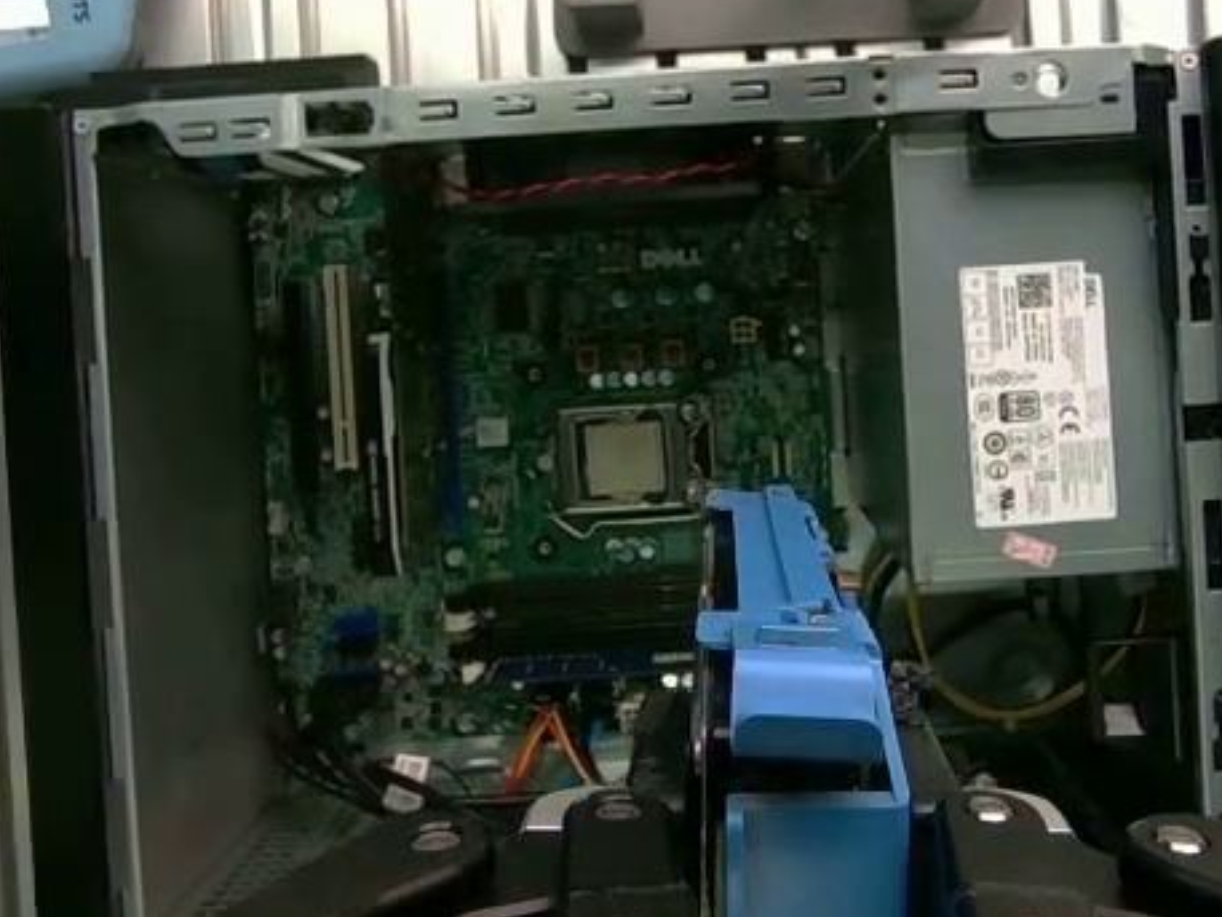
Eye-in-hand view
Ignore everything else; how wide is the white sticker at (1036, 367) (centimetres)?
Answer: 4.1 centimetres, roughly.
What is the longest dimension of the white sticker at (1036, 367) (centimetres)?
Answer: Around 7.6 centimetres long.
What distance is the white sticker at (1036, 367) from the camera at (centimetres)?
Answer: I'd estimate 31.4 centimetres.
